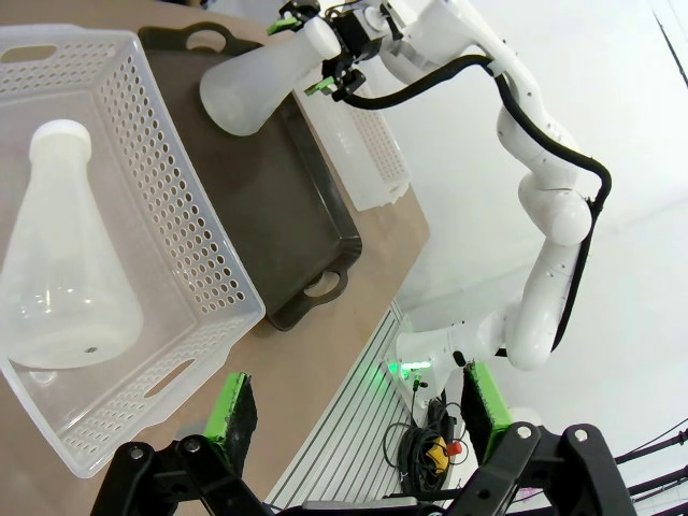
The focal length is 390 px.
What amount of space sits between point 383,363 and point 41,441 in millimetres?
826

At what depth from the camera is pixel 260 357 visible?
40.5 centimetres

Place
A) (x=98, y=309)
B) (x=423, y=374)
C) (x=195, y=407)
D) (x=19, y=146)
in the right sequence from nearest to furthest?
(x=98, y=309) → (x=19, y=146) → (x=195, y=407) → (x=423, y=374)

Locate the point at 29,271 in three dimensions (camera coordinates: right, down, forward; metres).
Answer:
(-0.175, 0.004, 0.167)

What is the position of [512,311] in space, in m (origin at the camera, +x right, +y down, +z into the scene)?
(0.426, 0.120, 0.914)

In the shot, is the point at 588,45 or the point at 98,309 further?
the point at 588,45

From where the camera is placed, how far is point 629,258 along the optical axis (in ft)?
4.702

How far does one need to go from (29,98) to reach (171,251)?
0.654ft

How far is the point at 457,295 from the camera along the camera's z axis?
1.968 meters

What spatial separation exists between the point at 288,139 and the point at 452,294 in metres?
1.595

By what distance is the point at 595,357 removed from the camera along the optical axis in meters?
1.544

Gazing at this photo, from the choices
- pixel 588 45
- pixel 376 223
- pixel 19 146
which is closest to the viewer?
pixel 19 146

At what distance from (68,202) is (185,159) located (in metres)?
0.111

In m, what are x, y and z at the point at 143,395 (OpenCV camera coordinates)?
(-0.144, 0.095, 0.245)

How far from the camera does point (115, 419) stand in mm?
217

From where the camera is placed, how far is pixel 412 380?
98.2 cm

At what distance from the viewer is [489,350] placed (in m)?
0.932

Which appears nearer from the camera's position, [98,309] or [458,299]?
[98,309]

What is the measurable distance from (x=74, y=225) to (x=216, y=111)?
11.23 inches

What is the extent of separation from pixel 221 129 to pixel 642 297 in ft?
6.001

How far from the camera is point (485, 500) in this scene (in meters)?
0.071

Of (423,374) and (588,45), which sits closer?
(423,374)

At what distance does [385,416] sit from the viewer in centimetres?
88.7
